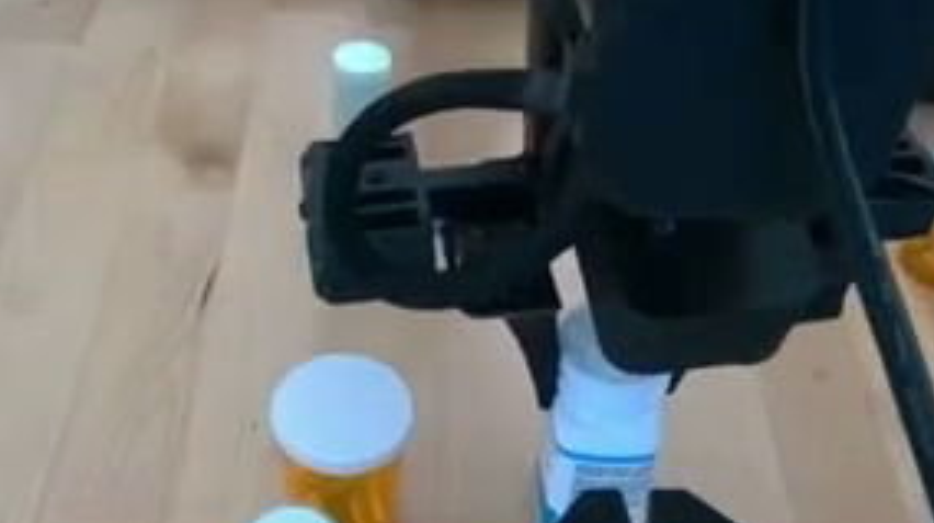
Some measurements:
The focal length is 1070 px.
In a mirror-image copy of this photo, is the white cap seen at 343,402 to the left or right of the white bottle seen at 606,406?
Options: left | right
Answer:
right
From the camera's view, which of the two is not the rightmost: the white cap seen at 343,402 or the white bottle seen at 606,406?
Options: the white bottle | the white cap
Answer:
the white cap
